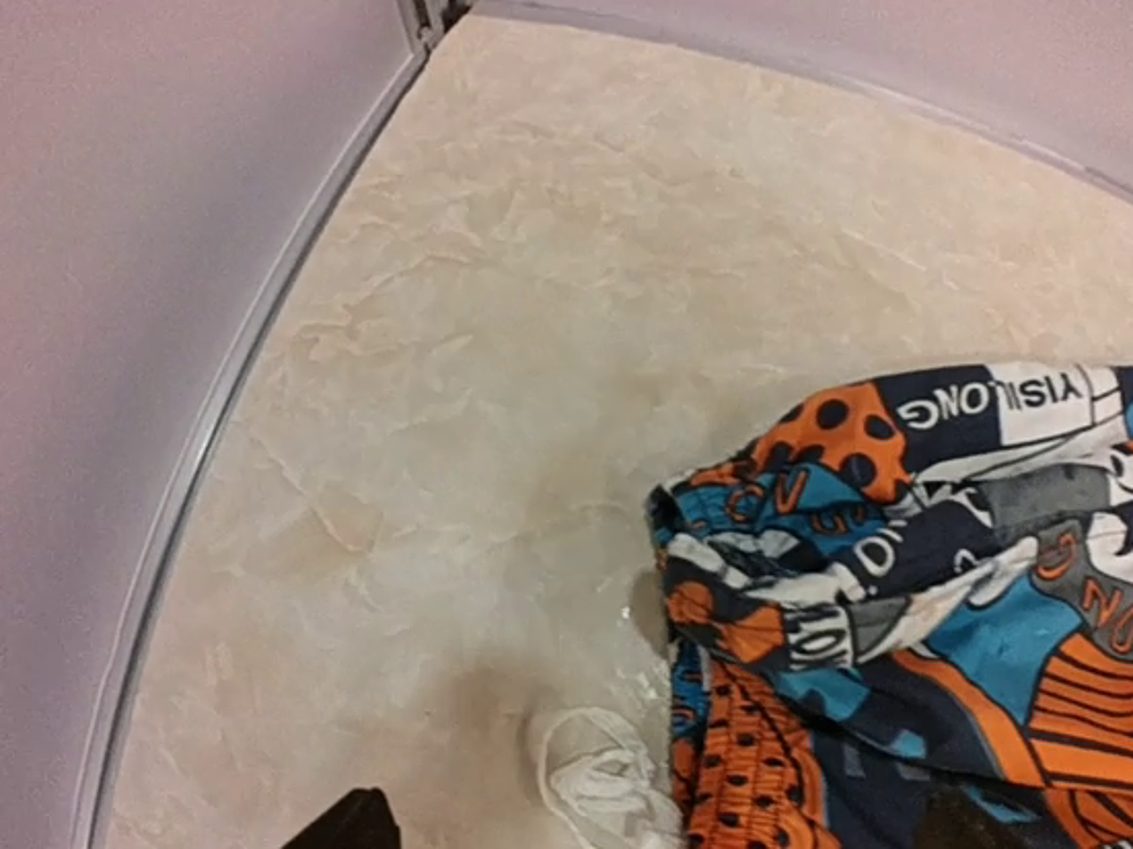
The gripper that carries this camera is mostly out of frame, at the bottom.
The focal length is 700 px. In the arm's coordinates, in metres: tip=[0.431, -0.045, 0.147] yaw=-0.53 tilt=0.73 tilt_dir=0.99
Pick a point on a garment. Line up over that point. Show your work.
Garment: pixel (988, 634)
Where the gripper would land: (636, 750)
Offset right in the image: about 0.108 m
Offset up in the image: about 0.035 m
Image right, in the arm's axes = (cos(yaw), sin(yaw)) = (cos(-0.53), sin(-0.53)) = (0.863, -0.506)
Image up, in the arm's axes = (-sin(yaw), cos(yaw)) = (0.506, 0.863)
Move = offset right * image right + offset up * image up = 0.108 * (0.863, -0.506) + 0.035 * (0.506, 0.863) = (0.111, -0.024) m
Target = tip + move = (0.431, -0.045) + (0.111, -0.024) = (0.542, -0.069) m
Length of the move = sqrt(0.111^2 + (-0.024)^2) = 0.114 m
Lined up before moving (within 0.02 m)? 0.114 >= 0.02, so no
